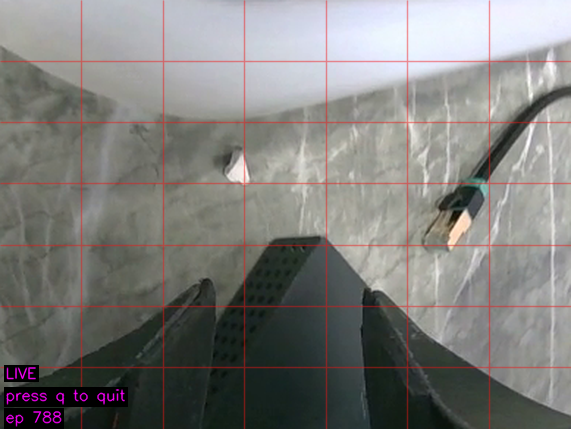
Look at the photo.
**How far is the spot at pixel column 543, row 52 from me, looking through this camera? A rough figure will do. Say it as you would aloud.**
thirty-three centimetres

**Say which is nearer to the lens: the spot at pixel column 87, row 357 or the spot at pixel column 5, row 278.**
the spot at pixel column 87, row 357

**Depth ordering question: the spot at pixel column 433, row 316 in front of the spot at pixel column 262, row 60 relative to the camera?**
no

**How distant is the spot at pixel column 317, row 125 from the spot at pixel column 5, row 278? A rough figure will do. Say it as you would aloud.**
twelve centimetres

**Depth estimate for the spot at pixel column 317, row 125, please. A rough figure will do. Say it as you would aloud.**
twenty-one centimetres

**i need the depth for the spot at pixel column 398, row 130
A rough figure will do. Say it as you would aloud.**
twenty-four centimetres

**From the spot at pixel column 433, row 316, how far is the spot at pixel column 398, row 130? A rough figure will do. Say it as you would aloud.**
eight centimetres

